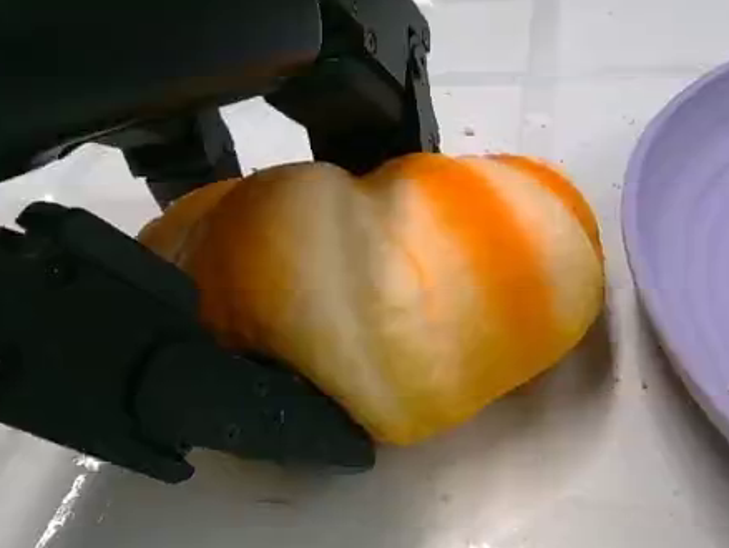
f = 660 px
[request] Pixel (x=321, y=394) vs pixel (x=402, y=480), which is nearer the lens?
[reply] pixel (x=321, y=394)
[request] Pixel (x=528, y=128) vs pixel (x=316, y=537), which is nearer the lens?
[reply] pixel (x=316, y=537)
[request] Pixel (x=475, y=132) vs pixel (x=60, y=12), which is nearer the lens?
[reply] pixel (x=60, y=12)
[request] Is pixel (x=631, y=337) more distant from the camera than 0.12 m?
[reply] yes
